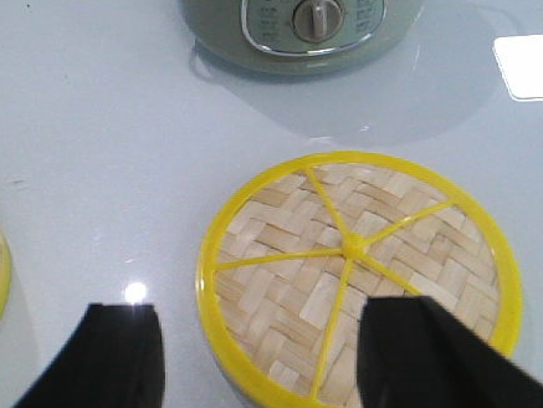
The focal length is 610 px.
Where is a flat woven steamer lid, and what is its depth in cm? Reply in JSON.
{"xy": [360, 286], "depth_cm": 39.9}
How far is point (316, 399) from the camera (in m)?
0.370
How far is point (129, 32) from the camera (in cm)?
65.4
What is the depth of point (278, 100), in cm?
57.1
